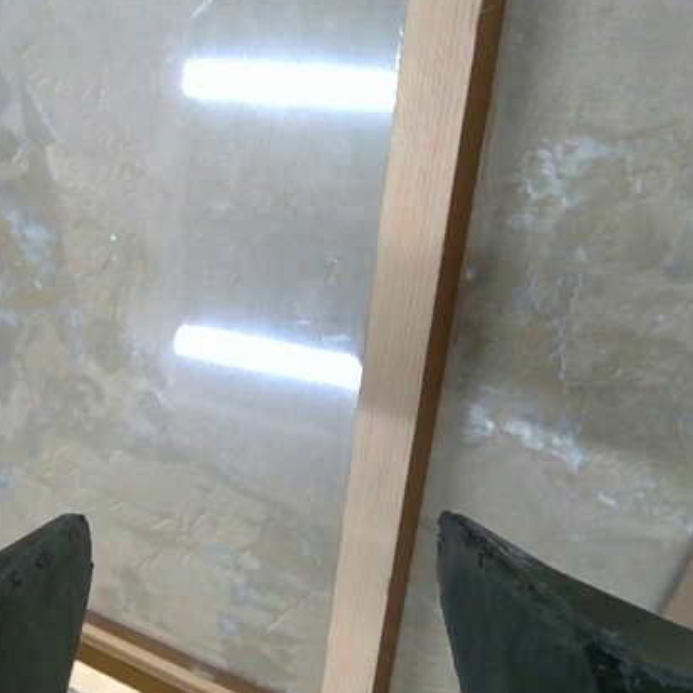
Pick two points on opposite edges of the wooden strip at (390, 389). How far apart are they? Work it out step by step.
Physical size ≈ 2.0 cm
Edges: (362, 385), (439, 397)
Apparent size = √((439 − 362)² + (397 − 385)²) = 78 px
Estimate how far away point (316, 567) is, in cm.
22.4
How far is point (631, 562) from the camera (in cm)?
17.8
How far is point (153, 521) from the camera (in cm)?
25.1
